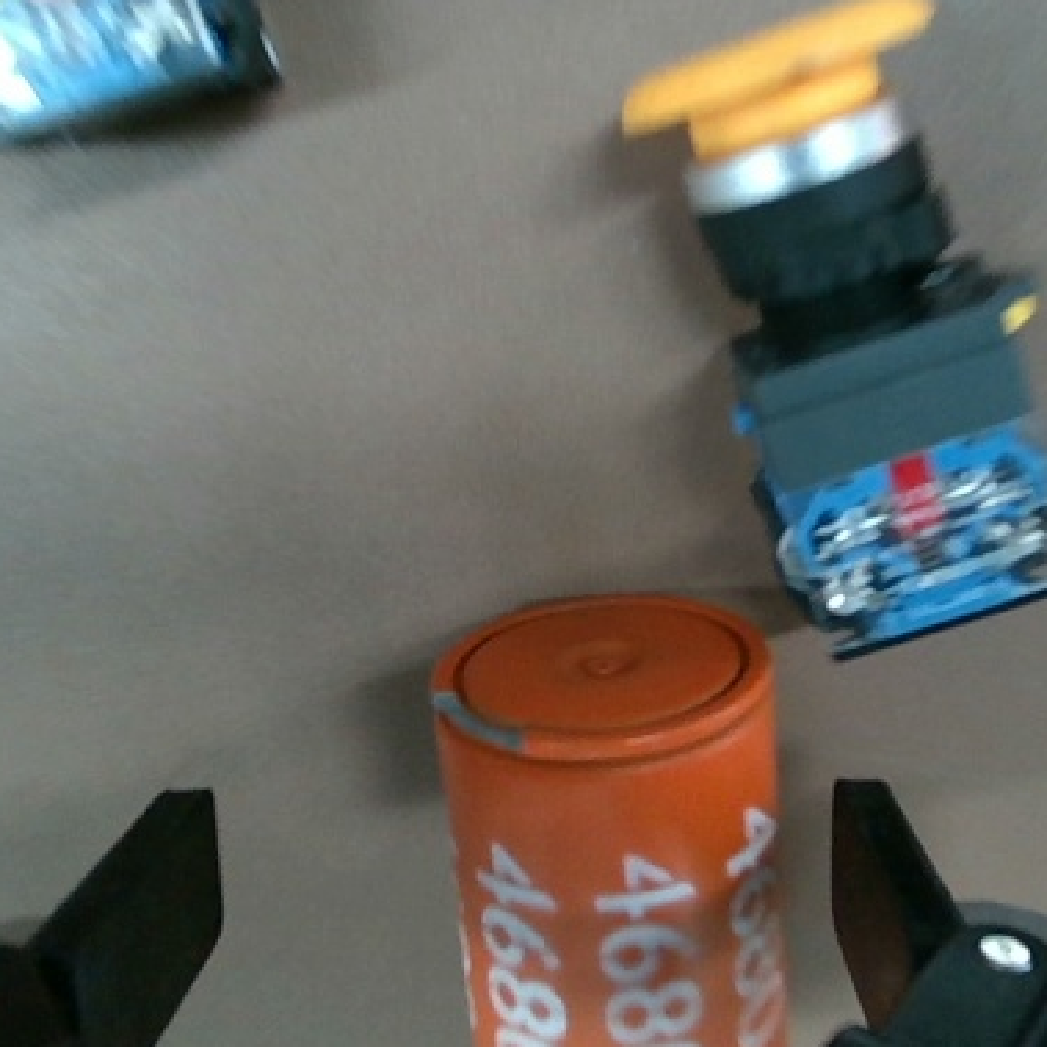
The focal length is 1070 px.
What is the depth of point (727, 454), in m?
0.161
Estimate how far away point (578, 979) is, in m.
0.126
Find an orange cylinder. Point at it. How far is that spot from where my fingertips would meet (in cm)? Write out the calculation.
Where the fingertips would meet: at (529, 811), depth ~ 16.4 cm
Orange cylinder: at (603, 725), depth ~ 12.5 cm
Ahead = object depth - fingertip depth = 12.5 - 16.4 = -3.9 cm
Right of the fingertips ~ 1.1 cm
Down from the fingertips ~ -2.5 cm
Distance = sqrt(ahead**2 + right**2 + down**2) = sqrt((-3.9)**2 + 1.1**2 + (-2.5)**2) = 4.8 cm
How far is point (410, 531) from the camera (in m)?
0.163
